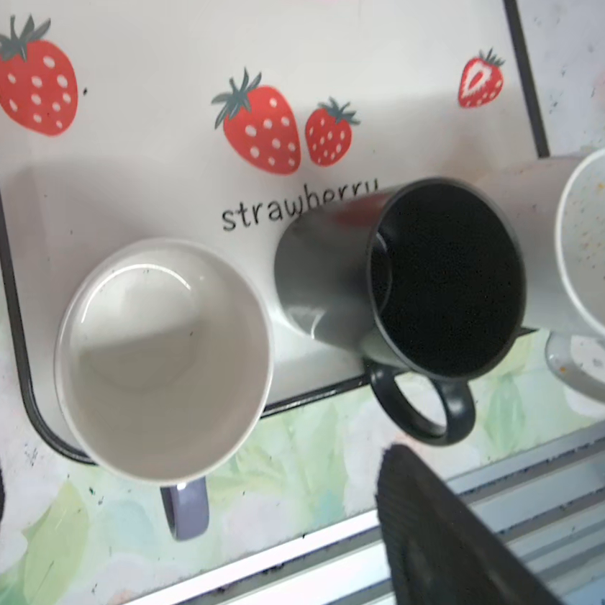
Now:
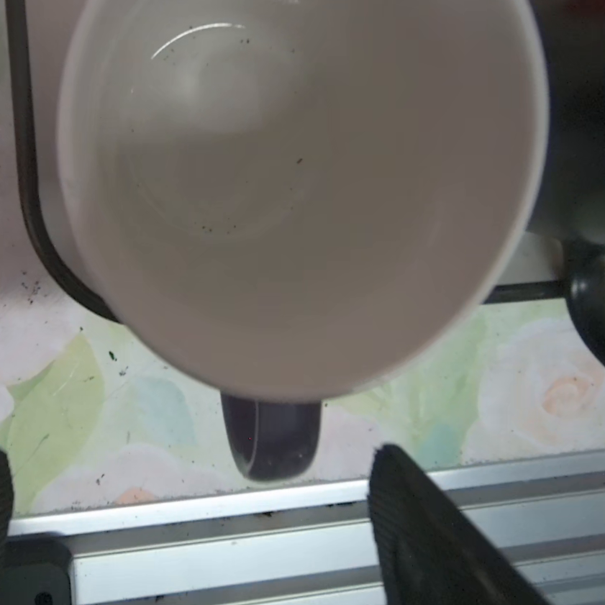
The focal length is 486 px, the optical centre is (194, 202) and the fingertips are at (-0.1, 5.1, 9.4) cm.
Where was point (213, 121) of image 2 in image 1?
[137, 325]
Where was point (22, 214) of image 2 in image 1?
[23, 404]
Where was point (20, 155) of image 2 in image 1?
[18, 366]
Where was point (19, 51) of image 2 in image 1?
[12, 301]
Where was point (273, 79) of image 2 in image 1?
[168, 292]
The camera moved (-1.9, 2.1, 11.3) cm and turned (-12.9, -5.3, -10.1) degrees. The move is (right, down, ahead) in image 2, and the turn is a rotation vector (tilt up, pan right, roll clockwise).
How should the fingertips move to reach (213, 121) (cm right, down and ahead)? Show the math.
Same point in image 1: (137, 325)
Lens distortion: small, but non-square pixels can throw off triangulation
Depth by eye ≈ 16.1 cm
Right of the camera ≈ 0.6 cm
Down from the camera ≈ -2.5 cm
From the fingertips = (right, down, depth) - fingertips = (0.6, -2.5, 16.1) - (-0.1, 5.1, 9.4) = (0.7, -7.6, 6.7) cm
Would closing now pinch that exact spot? no
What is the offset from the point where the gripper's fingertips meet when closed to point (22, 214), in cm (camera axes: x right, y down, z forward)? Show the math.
Same point in image 1: (23, 404)
Lens distortion: small, but non-square pixels can throw off triangulation
Depth by eye ≈ 15.3 cm
Right of the camera = (x - centre x) * depth / focal length = (22 - 194) * 15.3 / 486 = -5.4 cm
Down from the camera = (y - centre y) * depth / focal length = (214 - 202) * 15.3 / 486 = 0.4 cm
From the fingertips = (right, down, depth) - fingertips = (-5.4, 0.4, 15.3) - (-0.1, 5.1, 9.4) = (-5.3, -4.7, 5.9) cm
Would closing now pinch that exact spot? no
